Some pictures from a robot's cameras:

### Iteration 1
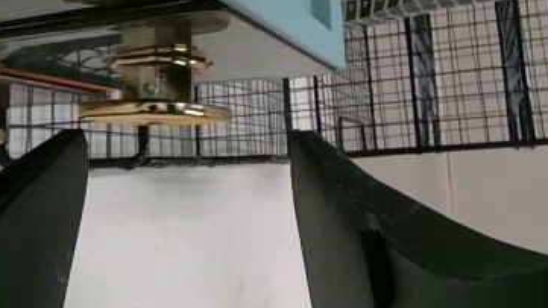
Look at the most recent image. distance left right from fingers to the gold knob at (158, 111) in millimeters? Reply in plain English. Relative to the jaws, the side-to-side position of the gold knob at (158, 111) is 5 mm left.

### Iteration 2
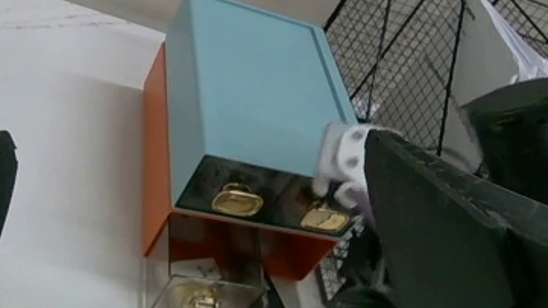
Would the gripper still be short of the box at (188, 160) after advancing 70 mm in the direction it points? yes
